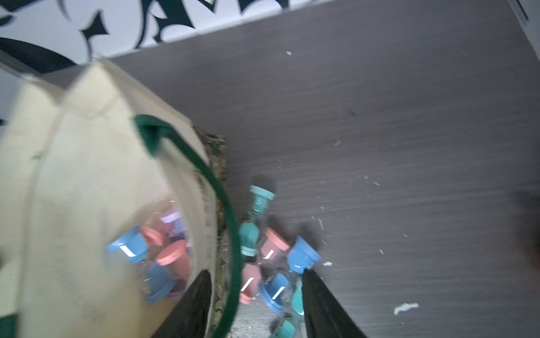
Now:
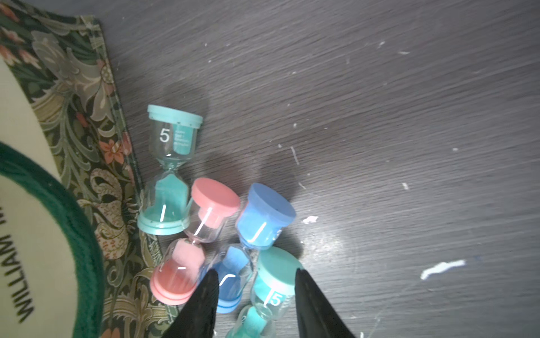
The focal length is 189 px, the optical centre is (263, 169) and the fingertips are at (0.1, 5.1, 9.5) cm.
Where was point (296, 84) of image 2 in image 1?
[324, 187]
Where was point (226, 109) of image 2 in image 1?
[285, 192]
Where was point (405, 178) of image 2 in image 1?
[381, 247]
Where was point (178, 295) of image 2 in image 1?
[248, 298]
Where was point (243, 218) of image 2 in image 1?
[290, 253]
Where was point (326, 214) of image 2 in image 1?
[337, 262]
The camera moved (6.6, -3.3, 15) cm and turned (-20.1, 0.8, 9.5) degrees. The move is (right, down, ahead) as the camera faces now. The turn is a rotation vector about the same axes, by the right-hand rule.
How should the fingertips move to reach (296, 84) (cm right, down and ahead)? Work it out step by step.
Match in image 1: (324, 187)
Lens distortion: small, but non-square pixels can throw off triangulation
Estimated depth ≈ 16.3 cm
Right of the camera ≈ 2.8 cm
Down from the camera ≈ -6.8 cm
Offset = (right, down, depth) − fingertips = (2.8, -6.8, 16.3) − (0.1, 5.1, 9.5) = (2.7, -11.9, 6.8) cm
Would the fingertips close on that exact spot? no
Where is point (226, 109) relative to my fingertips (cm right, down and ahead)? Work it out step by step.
Match in image 1: (285, 192)
Lens distortion: small
Corrected for the turn = (285, 192) rotated by (20.1, -0.8, -9.5) degrees = (281, 121)
Parallax in x = 281 − 226 = 55 px
Pixels from centre = 281 − 263 = 18 px
Depth = (focal length × move right − pixels from centre × move ahead) ÷ parallax = (189 × 6.6 − 18 × 15) ÷ 55 = (1247.4 − 270) ÷ 55 = 977.4 ÷ 55 = 17.8 cm
Right of the camera ≈ -3.4 cm
Down from the camera ≈ -5.2 cm
Offset = (right, down, depth) − fingertips = (-3.4, -5.2, 17.8) − (0.1, 5.1, 9.5) = (-3.5, -10.3, 8.3) cm
Would the fingertips close on that exact spot? no
